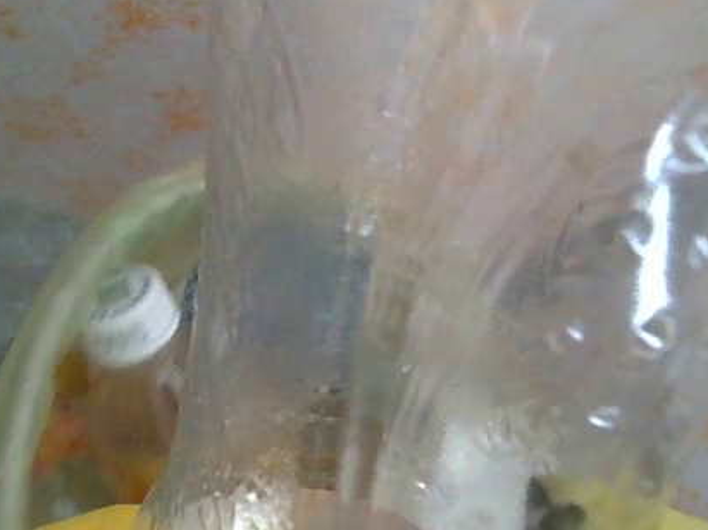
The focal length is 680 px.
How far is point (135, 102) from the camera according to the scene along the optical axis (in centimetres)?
41.2

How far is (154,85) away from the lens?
0.40 m

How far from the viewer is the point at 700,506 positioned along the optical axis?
0.65 meters

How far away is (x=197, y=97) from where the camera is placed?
418mm

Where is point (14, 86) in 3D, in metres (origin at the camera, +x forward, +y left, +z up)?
(0.381, 0.195, 0.103)

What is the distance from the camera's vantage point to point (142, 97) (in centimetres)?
41.0

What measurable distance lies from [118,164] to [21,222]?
8.8 cm

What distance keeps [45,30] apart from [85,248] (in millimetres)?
209

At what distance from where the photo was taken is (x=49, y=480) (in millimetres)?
241

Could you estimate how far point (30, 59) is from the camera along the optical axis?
1.194 feet

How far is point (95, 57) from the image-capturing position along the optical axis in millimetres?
372

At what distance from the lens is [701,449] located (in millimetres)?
661

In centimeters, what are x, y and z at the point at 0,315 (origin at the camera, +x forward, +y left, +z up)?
(44.9, 24.0, -3.5)

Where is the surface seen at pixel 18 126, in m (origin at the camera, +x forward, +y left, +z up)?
(0.414, 0.210, 0.087)

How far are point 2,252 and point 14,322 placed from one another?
0.05 m
